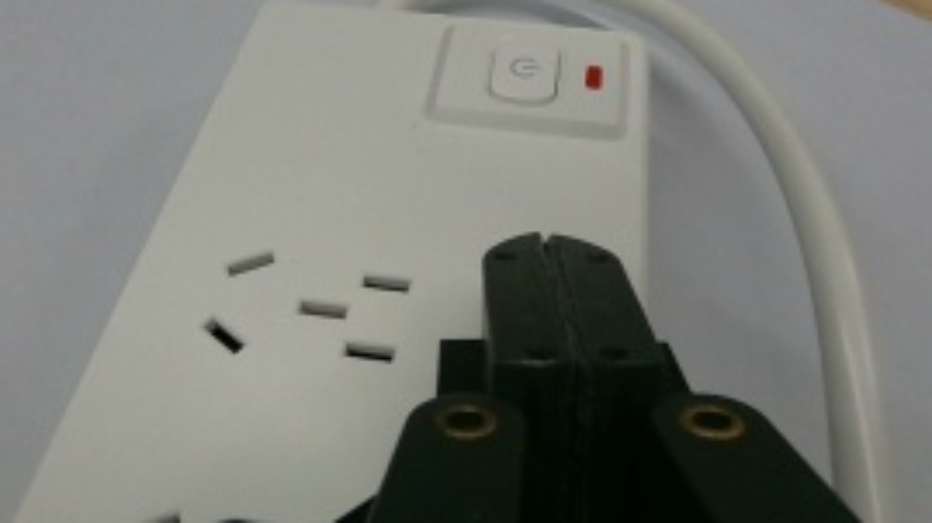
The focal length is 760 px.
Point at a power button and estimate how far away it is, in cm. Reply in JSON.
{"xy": [524, 60], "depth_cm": 15.1}
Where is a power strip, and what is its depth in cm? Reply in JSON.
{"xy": [417, 136], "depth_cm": 14.3}
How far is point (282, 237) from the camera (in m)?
0.129
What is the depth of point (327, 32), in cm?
16.1
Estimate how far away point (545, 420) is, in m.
0.076
